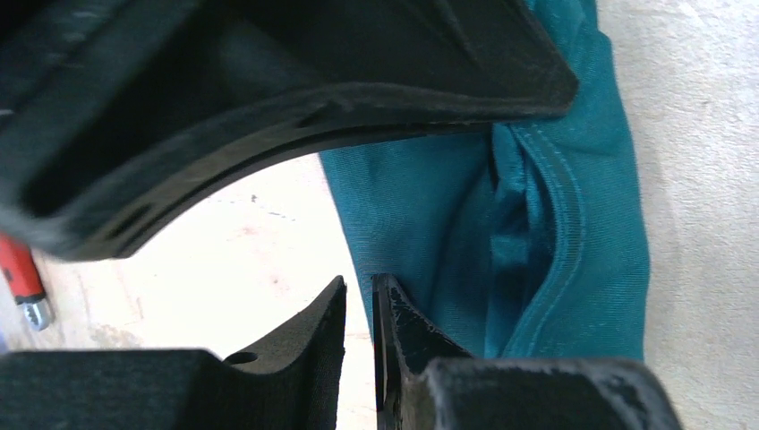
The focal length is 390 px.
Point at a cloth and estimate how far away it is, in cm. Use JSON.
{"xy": [494, 215], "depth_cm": 12.9}
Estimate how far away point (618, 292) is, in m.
0.11
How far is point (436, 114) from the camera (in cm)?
8.3
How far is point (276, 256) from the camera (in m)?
0.20
